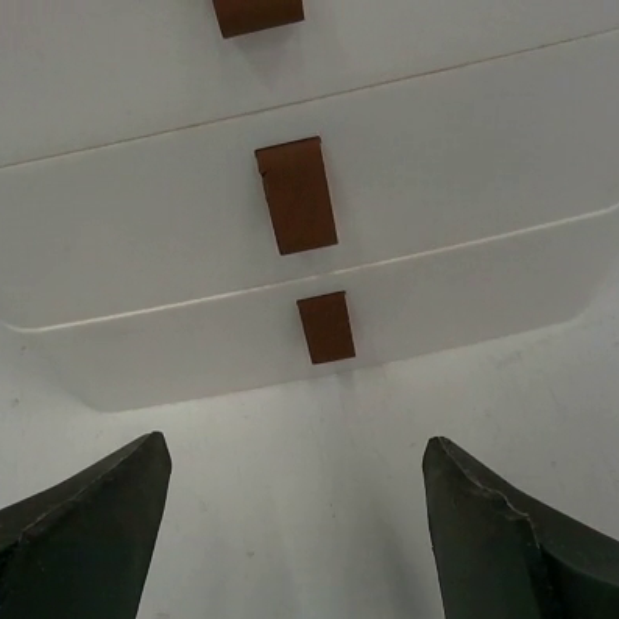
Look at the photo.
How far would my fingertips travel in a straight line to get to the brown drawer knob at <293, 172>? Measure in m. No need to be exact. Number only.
0.09
